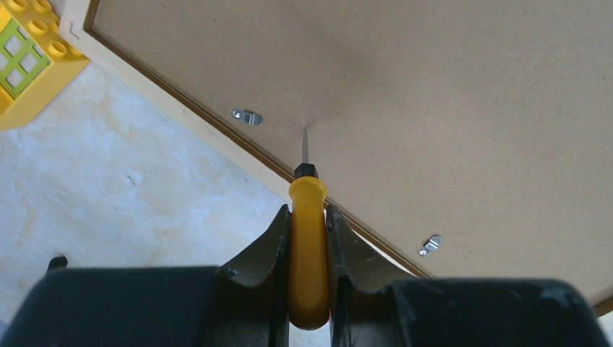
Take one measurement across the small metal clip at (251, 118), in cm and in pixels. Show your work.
Physical span ≈ 2.4 cm
Edge pixels: (232, 111), (262, 122)
Apparent span = sqrt((262 - 232)^2 + (122 - 111)^2) = 32 px
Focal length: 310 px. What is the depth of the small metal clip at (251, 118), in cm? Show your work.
Depth = focal length * physical span / apparent span = 310 * 2.4 / 32 = 23.2 cm
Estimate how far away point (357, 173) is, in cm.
22.3
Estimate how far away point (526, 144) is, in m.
0.195
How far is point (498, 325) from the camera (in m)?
0.031
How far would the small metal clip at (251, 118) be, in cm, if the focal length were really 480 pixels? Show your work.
Depth = focal length * physical span / apparent span = 480 * 2.4 / 32 = 36.0 cm
